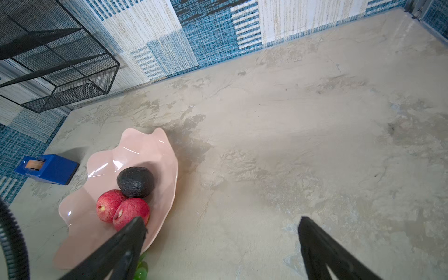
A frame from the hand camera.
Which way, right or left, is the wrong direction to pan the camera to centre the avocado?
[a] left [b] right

[b] right

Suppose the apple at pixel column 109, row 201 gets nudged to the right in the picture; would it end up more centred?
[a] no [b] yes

[b] yes

